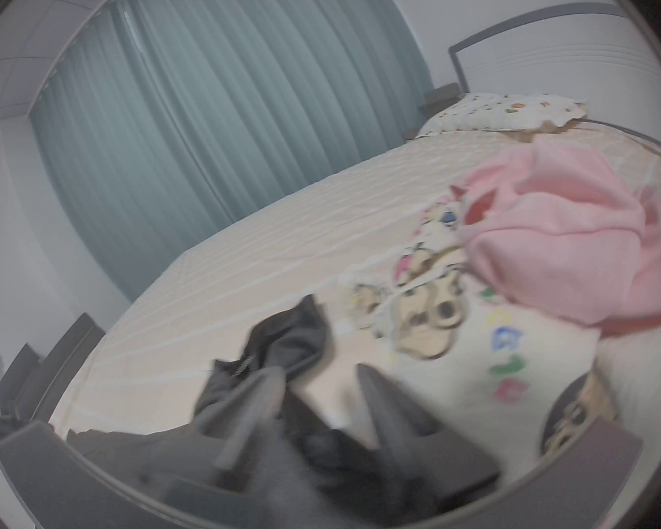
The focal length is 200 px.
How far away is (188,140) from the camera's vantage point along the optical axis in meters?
1.011

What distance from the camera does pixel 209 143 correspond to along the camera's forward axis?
105.1 cm

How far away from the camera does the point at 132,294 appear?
153.6cm

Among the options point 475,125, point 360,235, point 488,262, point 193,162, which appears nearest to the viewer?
point 488,262

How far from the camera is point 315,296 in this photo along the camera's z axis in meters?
0.228

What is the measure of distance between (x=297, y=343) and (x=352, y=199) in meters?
0.417

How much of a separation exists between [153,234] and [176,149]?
2.389 ft

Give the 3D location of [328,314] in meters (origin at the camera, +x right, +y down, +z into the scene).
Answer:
(-0.002, 0.049, 0.195)

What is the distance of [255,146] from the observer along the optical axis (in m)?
1.119

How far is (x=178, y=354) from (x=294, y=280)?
0.675 feet

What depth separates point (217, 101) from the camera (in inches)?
36.58

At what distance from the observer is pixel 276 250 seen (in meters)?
0.396

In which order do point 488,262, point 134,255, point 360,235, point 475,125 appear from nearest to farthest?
point 488,262 → point 360,235 → point 475,125 → point 134,255

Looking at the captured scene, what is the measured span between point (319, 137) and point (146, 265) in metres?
1.833

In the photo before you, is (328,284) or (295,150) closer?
(328,284)

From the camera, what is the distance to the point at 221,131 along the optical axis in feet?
3.383

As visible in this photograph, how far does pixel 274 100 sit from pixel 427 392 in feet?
4.766

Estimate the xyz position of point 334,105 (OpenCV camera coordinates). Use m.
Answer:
(0.040, -0.993, 1.061)

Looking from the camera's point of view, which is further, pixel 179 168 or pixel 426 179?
pixel 179 168

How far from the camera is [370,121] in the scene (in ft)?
3.731

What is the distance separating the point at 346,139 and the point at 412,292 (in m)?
1.357

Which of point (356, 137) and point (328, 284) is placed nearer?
point (328, 284)

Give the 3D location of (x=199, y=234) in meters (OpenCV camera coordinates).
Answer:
(-0.999, -0.229, 1.348)
